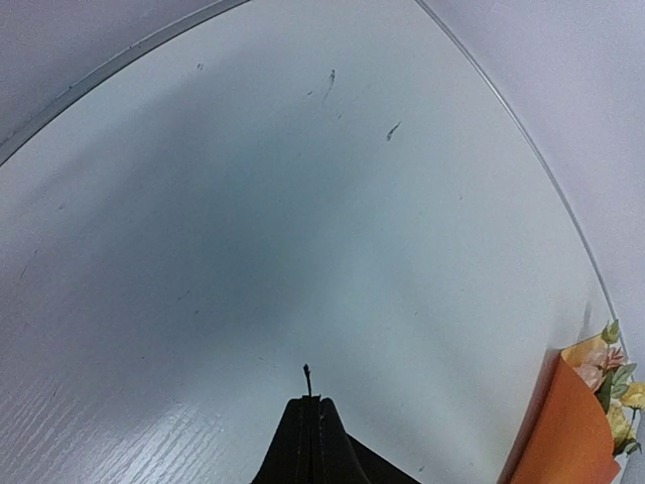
The camera sees the surface at (x=123, y=196) at a depth of 16.3 cm.
The distance between the lens and the surface at (x=270, y=306) is 18.7 cm.
Measured from the camera, the surface at (x=102, y=377) is 14.1 cm away.
In camera coordinates, the surface at (x=108, y=330) has a depth of 14.8 cm.
The surface at (x=408, y=338) has a depth from the camera of 22.3 cm.
By my estimate, the surface at (x=367, y=21) is 27.1 cm from the camera.
The distance separating the surface at (x=454, y=222) and the surface at (x=367, y=21) is roughly 19.6 cm.
